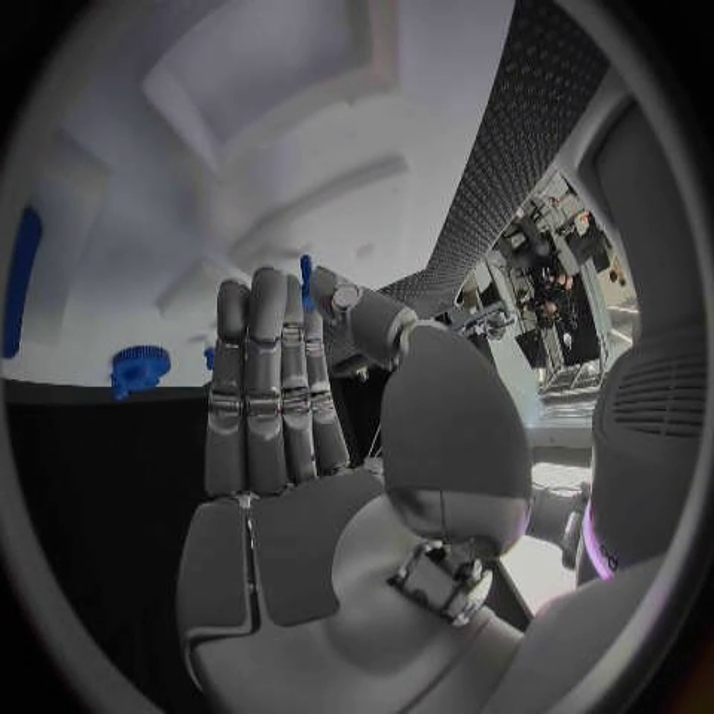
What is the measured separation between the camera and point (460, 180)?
0.391 feet

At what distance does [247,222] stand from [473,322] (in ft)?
4.668

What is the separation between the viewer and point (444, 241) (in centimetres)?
20.4

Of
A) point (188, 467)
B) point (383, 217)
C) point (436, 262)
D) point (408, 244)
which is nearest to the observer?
point (383, 217)

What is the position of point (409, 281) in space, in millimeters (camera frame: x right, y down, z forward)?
(87, -87, 281)

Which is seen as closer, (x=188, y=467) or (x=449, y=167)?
(x=449, y=167)

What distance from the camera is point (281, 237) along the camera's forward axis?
0.108 metres

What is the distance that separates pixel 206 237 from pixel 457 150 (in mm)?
155

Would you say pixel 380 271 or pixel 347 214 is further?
pixel 380 271

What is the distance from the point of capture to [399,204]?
0.123 meters

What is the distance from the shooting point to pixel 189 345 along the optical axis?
6.52 inches

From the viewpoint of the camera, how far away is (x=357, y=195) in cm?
10.1

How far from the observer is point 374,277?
0.218 m

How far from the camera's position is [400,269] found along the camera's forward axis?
0.228m

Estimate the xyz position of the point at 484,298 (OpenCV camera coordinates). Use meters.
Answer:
(1.067, -0.365, 1.372)

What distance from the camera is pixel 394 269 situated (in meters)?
0.220

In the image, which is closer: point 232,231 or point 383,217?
point 232,231

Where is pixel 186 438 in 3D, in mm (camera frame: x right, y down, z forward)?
(-655, 265, 610)

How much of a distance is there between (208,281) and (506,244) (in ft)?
8.668

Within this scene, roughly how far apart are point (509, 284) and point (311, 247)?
3069 mm

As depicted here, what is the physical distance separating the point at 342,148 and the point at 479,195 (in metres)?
0.145

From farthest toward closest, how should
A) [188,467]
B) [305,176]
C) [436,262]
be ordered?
[188,467]
[436,262]
[305,176]

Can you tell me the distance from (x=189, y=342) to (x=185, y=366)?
0.063 meters
